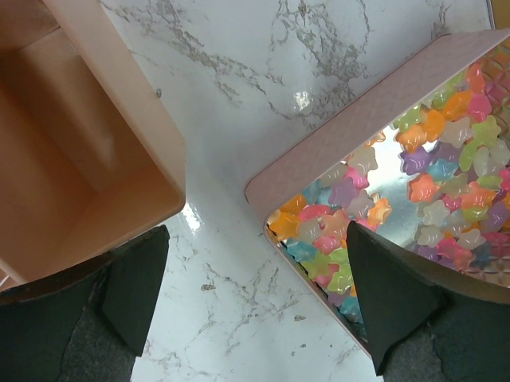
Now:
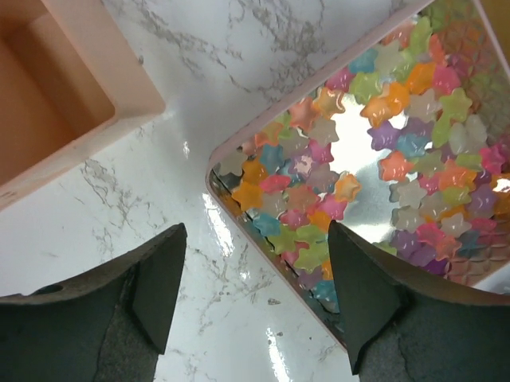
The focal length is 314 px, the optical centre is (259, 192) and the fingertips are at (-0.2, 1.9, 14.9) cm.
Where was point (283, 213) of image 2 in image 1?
[317, 238]
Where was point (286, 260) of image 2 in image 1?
[317, 282]
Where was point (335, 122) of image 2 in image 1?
[374, 149]
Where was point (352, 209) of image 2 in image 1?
[381, 230]
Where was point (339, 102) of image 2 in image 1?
[381, 131]
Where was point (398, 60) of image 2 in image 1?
[438, 90]
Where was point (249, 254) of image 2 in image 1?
[279, 277]
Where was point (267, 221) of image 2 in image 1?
[303, 249]
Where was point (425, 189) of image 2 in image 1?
[448, 208]
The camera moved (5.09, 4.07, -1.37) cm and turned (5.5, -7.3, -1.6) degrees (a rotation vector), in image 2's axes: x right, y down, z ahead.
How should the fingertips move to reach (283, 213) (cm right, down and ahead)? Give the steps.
In image 1: (317, 238)
Lens distortion: small
Without the rotation = (317, 238) rotated by (-5.5, 7.3, 1.6) degrees = (359, 274)
Parallax in x = 359 - 283 = 76 px
Pixels from centre = 359 - 259 = 100 px
Depth = (focal length * move right - pixels from centre * move ahead) / parallax = (314 * 5.09 - 100 * (-1.37)) / 76 = (1598.26 - (-137)) / 76 = 1735.26 / 76 = 22.8 cm
Right of the camera = (x - centre x) * depth / focal length = (283 - 259) * 22.8 / 314 = 1.7 cm
Down from the camera = (y - centre y) * depth / focal length = (213 - 192) * 22.8 / 314 = 1.5 cm
Offset = (right, down, depth) - fingertips = (1.7, 1.5, 22.8) - (-0.2, 1.9, 14.9) = (1.9, -0.4, 7.9) cm
Would the fingertips close on that exact spot? no
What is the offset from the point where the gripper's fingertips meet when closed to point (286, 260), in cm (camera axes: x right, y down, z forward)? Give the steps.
In image 1: (317, 282)
Lens distortion: small
Without the rotation = (317, 282) rotated by (-5.5, 7.3, 1.6) degrees = (359, 322)
Parallax in x = 359 - 286 = 73 px
Pixels from centre = 359 - 259 = 100 px
Depth = (focal length * move right - pixels from centre * move ahead) / parallax = (314 * 5.09 - 100 * (-1.37)) / 73 = (1598.26 - (-137)) / 73 = 1735.26 / 73 = 23.8 cm
Right of the camera = (x - centre x) * depth / focal length = (286 - 259) * 23.8 / 314 = 2.0 cm
Down from the camera = (y - centre y) * depth / focal length = (260 - 192) * 23.8 / 314 = 5.2 cm
Offset = (right, down, depth) - fingertips = (2.0, 5.2, 23.8) - (-0.2, 1.9, 14.9) = (2.2, 3.3, 8.9) cm
Would the fingertips close on that exact spot? no
